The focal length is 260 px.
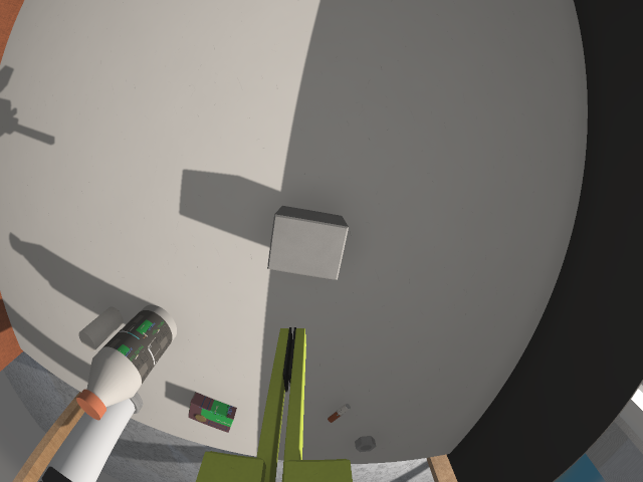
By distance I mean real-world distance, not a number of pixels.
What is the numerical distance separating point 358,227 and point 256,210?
0.345ft

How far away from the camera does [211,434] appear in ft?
1.184

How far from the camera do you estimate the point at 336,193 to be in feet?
0.838

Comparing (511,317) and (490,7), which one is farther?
(511,317)

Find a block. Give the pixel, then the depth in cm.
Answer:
[307, 242], 21.0 cm

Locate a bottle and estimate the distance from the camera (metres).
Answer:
[127,359], 0.191 metres

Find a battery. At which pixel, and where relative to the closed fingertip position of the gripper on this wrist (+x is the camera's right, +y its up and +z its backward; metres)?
(339,413), offset (0.038, -0.219, -0.229)

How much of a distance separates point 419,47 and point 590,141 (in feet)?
1.053

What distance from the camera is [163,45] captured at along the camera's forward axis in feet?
0.659

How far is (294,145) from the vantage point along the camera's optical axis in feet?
0.792

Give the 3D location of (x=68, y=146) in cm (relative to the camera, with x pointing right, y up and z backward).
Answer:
(-35.1, 13.2, -22.2)

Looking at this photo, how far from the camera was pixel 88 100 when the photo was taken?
0.684 ft

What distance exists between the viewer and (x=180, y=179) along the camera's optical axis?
24.5cm

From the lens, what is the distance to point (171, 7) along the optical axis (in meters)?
0.185

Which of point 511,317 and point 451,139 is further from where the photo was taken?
point 511,317

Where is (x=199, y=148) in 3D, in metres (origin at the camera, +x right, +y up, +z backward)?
(-0.126, 0.096, -0.238)

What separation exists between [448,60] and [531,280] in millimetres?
318

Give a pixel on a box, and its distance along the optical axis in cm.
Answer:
(212, 412), 30.7 cm

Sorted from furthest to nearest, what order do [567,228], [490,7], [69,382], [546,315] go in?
[69,382] > [546,315] > [567,228] > [490,7]

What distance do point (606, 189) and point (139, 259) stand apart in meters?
0.647

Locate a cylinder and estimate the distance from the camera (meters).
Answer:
[100,328], 0.242 meters

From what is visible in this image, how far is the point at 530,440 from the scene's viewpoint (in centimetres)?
23.4

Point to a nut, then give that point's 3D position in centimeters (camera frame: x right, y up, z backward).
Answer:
[365, 441], at (7.6, -34.7, -35.3)
